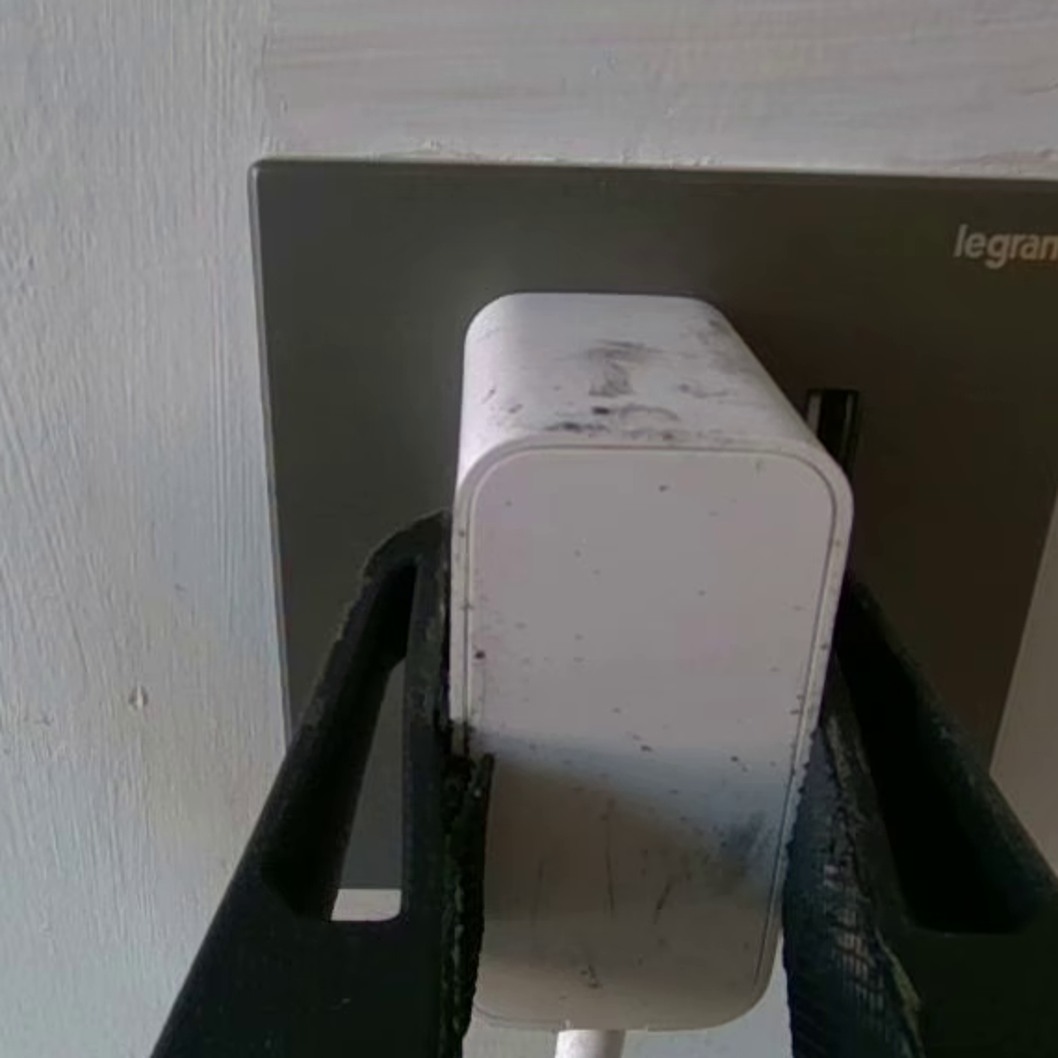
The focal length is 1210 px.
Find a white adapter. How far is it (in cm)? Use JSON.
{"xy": [652, 507], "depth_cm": 9.1}
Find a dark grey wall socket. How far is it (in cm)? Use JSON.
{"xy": [908, 288], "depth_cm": 12.8}
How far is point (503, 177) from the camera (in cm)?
12.4
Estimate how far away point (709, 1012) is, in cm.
11.3
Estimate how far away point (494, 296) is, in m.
0.13
